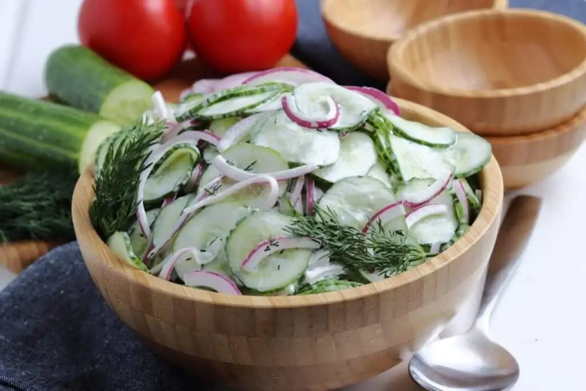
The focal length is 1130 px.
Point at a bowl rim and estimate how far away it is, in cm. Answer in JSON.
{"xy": [300, 300], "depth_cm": 48.2}
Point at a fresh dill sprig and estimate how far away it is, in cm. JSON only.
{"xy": [359, 244], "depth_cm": 51.3}
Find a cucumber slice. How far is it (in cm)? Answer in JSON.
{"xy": [252, 165], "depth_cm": 54.1}
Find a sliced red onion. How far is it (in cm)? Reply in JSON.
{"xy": [249, 174], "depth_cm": 53.5}
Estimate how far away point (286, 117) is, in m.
0.562
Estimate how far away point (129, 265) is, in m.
0.511
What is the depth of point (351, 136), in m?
0.570
